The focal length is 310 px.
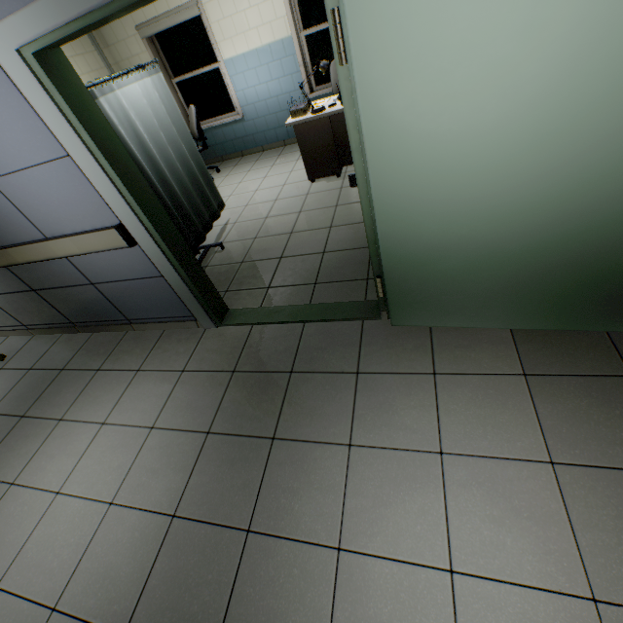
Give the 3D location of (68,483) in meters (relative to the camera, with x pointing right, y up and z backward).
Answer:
(-1.71, -1.21, -2.19)

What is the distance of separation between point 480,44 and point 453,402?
5.54 feet

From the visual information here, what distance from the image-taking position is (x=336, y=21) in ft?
4.02

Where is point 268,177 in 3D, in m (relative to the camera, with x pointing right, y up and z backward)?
(-0.75, 2.33, -5.43)

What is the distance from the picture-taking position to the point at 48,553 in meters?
1.89

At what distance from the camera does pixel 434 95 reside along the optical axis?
49.8 inches

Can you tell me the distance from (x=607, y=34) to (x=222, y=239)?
3865 millimetres

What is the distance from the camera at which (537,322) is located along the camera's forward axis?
1.96 metres

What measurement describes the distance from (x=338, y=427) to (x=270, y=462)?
47cm

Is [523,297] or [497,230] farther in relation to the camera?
[523,297]

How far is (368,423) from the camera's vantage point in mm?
1903

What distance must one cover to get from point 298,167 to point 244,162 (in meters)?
1.72

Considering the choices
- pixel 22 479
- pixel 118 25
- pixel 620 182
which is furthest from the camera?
pixel 118 25

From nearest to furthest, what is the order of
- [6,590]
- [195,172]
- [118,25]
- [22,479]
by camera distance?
[6,590] < [22,479] < [195,172] < [118,25]

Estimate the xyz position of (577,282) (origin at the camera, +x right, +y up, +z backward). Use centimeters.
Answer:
(144, 16, -169)

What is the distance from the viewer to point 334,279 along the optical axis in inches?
117

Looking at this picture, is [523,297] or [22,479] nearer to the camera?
[523,297]

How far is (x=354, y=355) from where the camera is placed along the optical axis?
7.50 ft

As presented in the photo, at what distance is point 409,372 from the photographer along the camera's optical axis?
6.79 feet

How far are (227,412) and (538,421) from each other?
6.28ft

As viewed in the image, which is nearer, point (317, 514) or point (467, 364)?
point (317, 514)

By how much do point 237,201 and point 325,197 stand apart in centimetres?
160

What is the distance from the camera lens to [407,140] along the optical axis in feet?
4.63
